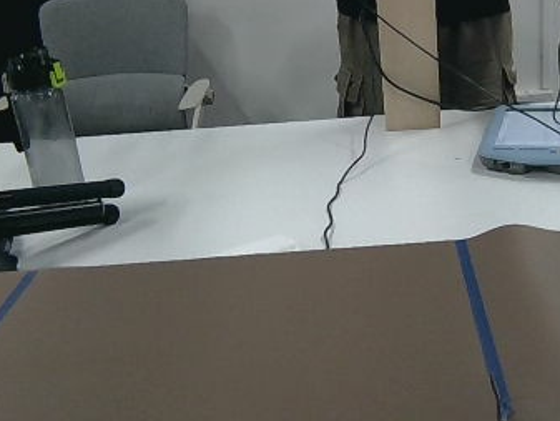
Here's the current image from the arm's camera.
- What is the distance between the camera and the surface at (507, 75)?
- 1.657 m
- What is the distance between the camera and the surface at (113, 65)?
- 2.364 m
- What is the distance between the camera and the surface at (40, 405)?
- 0.575 m
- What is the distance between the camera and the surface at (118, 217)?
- 1.093 m
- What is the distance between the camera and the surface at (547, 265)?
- 0.648 m
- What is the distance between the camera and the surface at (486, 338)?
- 0.569 m
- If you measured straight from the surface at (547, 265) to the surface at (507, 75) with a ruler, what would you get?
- 1.101 m
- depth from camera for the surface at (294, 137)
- 1.335 m
